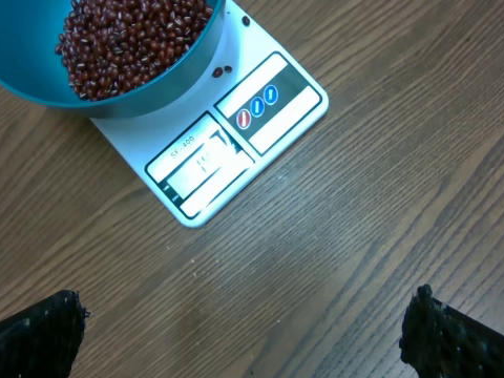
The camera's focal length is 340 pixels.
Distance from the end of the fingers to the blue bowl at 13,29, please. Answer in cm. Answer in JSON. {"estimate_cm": 25.7}
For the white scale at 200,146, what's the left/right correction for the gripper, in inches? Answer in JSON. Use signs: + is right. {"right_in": -1.5}
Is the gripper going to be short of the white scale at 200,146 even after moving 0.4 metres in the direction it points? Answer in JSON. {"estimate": false}
